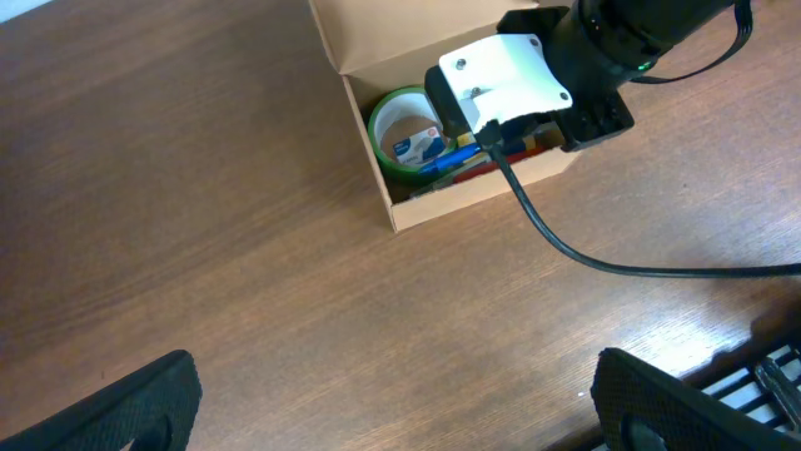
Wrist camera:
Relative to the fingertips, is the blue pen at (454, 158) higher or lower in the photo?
Higher
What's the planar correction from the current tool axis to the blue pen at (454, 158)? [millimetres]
Right by 49 mm / down by 38 mm
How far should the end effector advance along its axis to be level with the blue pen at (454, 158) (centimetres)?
29.6 cm
